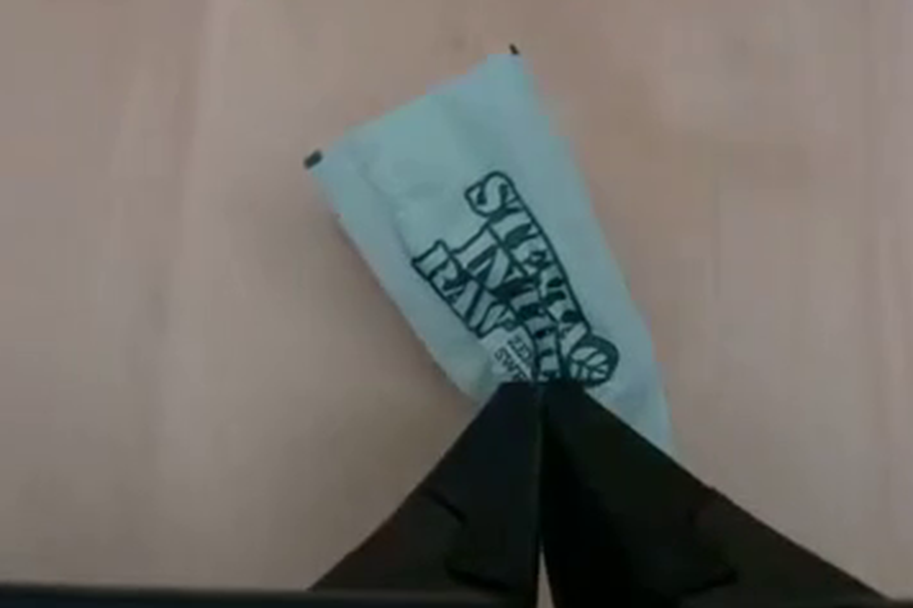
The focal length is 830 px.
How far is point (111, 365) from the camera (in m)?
0.099
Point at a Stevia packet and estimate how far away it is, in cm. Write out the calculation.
Position in the image: (488, 270)
Edges: (420, 338), (604, 241)
Size in the image = √((604 − 420)² + (338 − 241)²) = 208 px
Real size ≈ 2.5 cm
Depth = focal length × real size ÷ size in the image = 830 × 2.5 ÷ 208 = 10.0 cm
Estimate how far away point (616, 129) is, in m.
0.109
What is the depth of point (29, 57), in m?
0.105
